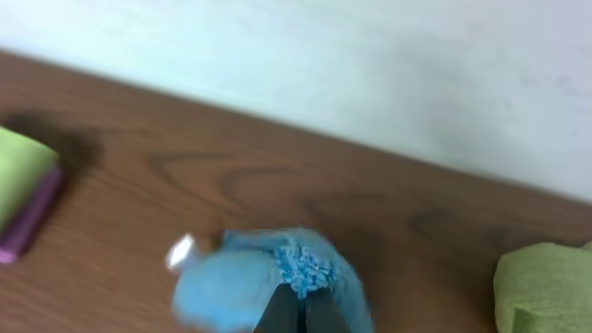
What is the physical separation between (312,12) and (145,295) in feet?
1.121

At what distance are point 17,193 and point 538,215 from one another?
0.581m

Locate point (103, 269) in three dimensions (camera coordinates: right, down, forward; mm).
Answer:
(-206, 111, 383)

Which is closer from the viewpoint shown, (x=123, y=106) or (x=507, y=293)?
(x=507, y=293)

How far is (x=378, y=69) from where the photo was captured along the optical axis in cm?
41.0

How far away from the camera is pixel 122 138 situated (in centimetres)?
46.6

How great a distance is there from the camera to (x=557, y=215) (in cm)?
44.4

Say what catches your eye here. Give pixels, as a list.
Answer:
- cloth (244, 292)

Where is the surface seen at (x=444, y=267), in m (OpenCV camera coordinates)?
(0.166, 0.114, 0.402)

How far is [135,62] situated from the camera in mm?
513

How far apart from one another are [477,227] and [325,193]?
0.186m

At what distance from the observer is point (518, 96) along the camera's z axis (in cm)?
38.2

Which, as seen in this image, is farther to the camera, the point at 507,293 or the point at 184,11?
the point at 184,11

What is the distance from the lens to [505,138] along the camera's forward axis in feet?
1.403

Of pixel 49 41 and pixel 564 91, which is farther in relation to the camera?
pixel 49 41

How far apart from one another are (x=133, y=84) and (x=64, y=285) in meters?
0.278

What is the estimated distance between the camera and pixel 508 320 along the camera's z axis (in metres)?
0.360

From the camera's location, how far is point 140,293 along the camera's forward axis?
0.373 meters
